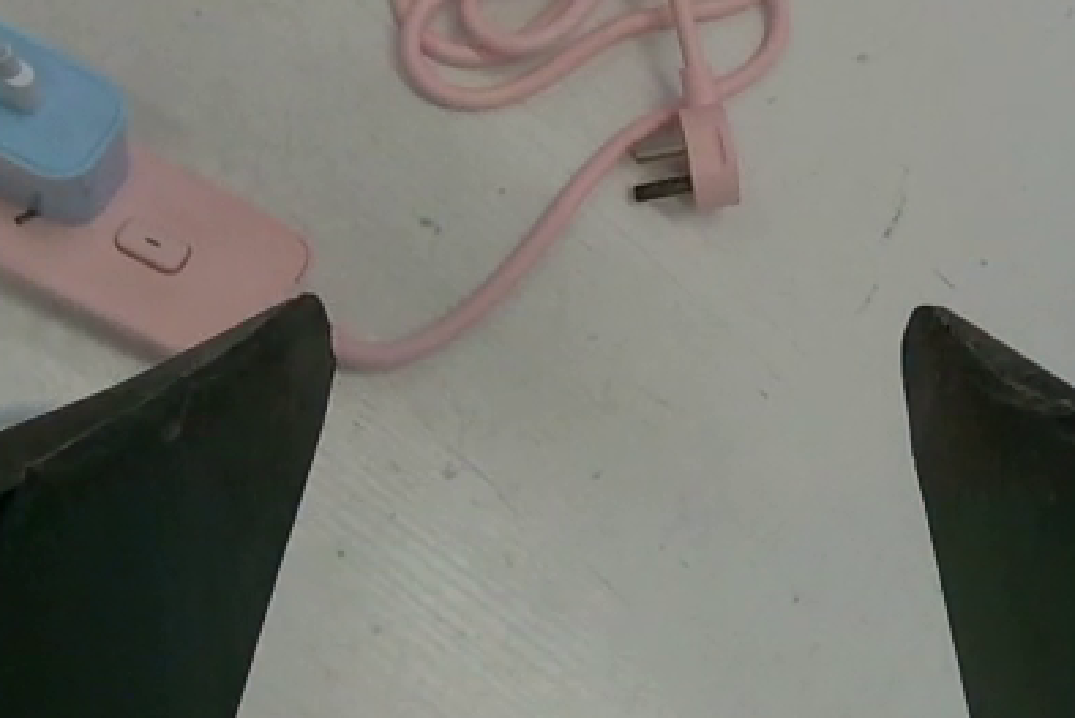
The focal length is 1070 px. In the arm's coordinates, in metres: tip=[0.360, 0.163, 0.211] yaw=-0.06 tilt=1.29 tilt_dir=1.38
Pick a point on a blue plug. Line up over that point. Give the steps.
Blue plug: pixel (53, 156)
Where the gripper would land: (366, 488)
Offset right in the image: about -0.089 m
Offset up in the image: about 0.059 m
Image right, in the arm's axes = (cos(yaw), sin(yaw)) = (cos(-0.06), sin(-0.06)) = (0.998, -0.060)
Image up, in the arm's axes = (-sin(yaw), cos(yaw)) = (0.060, 0.998)
Move = offset right * image right + offset up * image up = -0.089 * (0.998, -0.060) + 0.059 * (0.060, 0.998) = (-0.085, 0.064) m
New position = tip + move = (0.360, 0.163) + (-0.085, 0.064) = (0.275, 0.227) m
Length of the move = sqrt((-0.085)^2 + 0.064^2) = 0.106 m
Already lined up (within 0.02 m)? 0.106 >= 0.02, so no
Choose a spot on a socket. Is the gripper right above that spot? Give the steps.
Socket: pixel (181, 257)
Where the gripper would land: (366, 488)
Offset right in the image: about -0.059 m
Offset up in the image: about 0.052 m
Image right, in the arm's axes = (cos(yaw), sin(yaw)) = (cos(-0.06), sin(-0.06)) = (0.998, -0.060)
Image up, in the arm's axes = (-sin(yaw), cos(yaw)) = (0.060, 0.998)
Move = offset right * image right + offset up * image up = -0.059 * (0.998, -0.060) + 0.052 * (0.060, 0.998) = (-0.056, 0.055) m
New position = tip + move = (0.360, 0.163) + (-0.056, 0.055) = (0.304, 0.218) m
Length of the move = sqrt((-0.056)^2 + 0.055^2) = 0.078 m
Lined up (within 0.02 m)? 0.078 >= 0.02, so no
